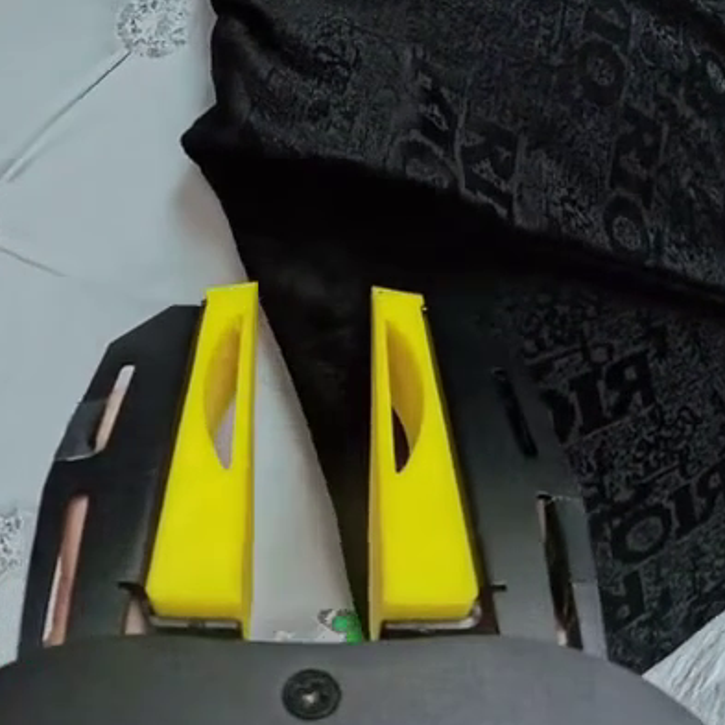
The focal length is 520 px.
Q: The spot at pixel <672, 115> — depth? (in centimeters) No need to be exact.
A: Approximately 23 cm
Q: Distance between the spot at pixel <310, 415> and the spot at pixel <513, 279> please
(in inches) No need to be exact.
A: Approximately 4 in
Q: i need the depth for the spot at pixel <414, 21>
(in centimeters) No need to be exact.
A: Approximately 20 cm
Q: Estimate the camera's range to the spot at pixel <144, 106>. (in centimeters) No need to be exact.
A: Approximately 19 cm
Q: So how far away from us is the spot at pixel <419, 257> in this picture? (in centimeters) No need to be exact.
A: Approximately 21 cm
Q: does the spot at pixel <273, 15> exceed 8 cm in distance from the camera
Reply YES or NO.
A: YES
